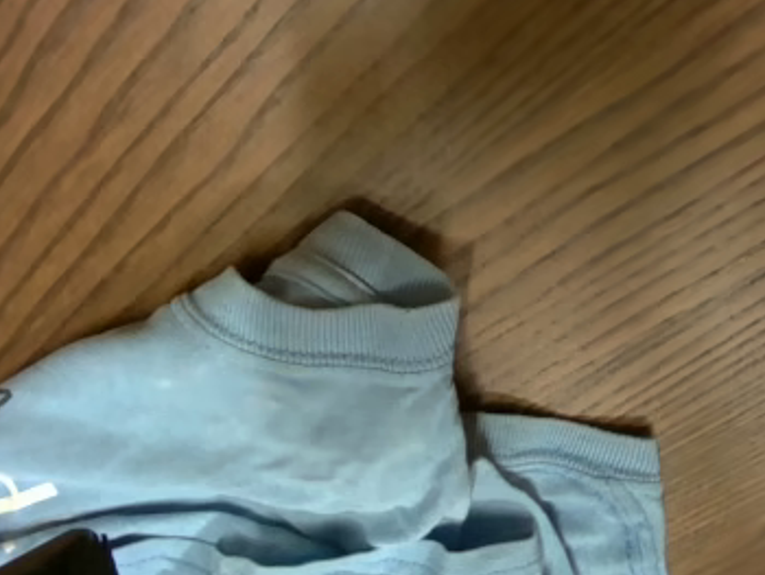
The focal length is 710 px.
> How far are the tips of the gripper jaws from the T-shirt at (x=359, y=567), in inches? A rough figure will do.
about 6 in
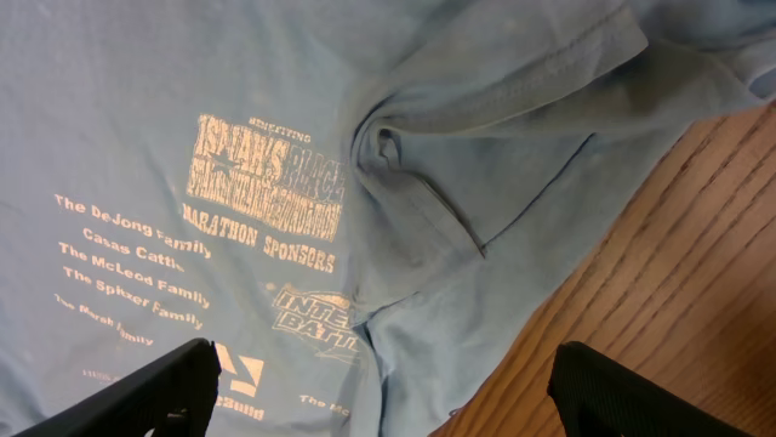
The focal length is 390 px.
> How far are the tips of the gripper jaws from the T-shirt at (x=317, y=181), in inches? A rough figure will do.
about 5 in
